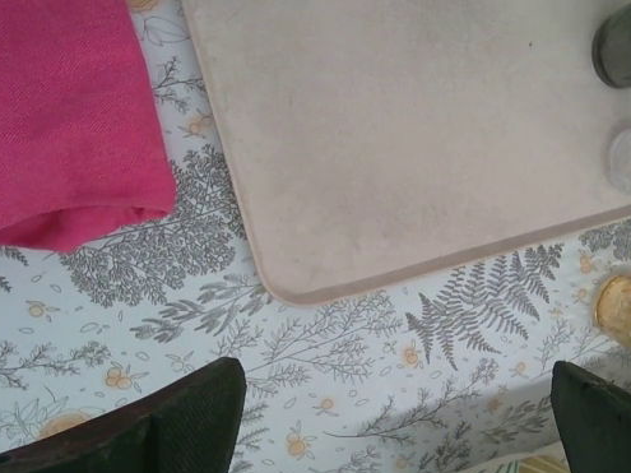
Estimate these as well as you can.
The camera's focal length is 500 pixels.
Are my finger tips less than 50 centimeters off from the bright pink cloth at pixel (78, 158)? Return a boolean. true
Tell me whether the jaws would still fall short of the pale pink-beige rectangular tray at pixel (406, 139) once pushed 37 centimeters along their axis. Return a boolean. false
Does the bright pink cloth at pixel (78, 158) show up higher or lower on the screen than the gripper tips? higher
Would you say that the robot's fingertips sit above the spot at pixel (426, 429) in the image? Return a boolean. true
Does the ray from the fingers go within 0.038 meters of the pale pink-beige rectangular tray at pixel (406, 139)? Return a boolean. false
